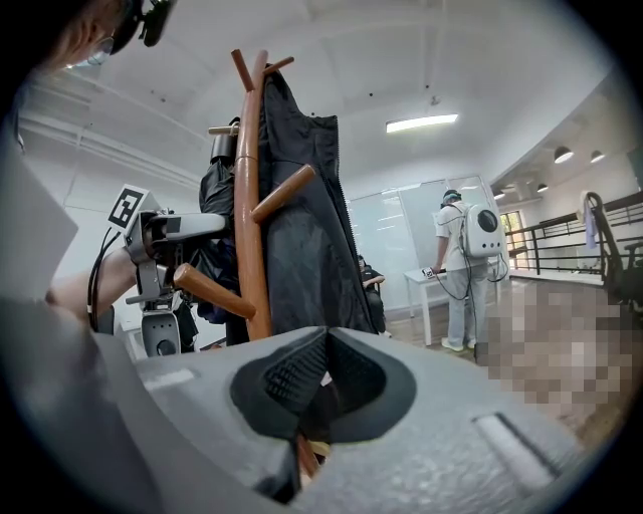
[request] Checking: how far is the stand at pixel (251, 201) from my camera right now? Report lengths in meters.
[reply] Around 0.18 m.
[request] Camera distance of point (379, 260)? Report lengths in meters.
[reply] Around 3.08 m.
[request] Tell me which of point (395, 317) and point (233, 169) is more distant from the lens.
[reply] Point (395, 317).
